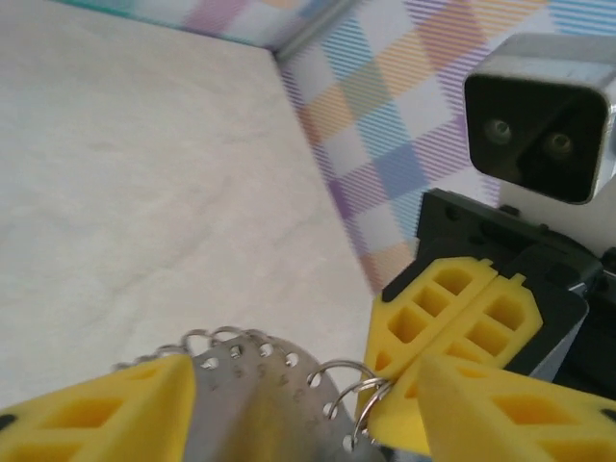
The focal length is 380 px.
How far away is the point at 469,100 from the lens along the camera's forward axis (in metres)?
0.12

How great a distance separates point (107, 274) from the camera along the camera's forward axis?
0.39m

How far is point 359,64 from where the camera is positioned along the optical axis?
0.73 m

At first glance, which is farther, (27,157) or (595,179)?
(27,157)

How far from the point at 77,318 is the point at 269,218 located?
0.31m

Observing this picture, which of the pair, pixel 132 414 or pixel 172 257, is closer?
pixel 132 414

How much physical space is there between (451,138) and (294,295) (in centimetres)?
39.5

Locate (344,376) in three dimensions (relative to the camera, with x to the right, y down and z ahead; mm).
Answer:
(66, 230, 599)

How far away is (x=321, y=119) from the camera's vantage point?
80.6cm

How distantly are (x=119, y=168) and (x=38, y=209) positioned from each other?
0.10 meters

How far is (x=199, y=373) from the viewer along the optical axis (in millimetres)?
107

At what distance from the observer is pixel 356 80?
0.74 m

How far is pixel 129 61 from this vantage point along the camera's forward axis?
19.35 inches

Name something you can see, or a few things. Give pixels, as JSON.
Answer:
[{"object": "keyring", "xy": [250, 385]}]

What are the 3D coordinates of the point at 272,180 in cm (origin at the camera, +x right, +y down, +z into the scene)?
(-4.9, -8.6, 63.1)

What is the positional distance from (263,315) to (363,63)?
0.52 meters

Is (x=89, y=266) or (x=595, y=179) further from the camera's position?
(x=89, y=266)

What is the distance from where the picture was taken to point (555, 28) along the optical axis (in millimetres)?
553
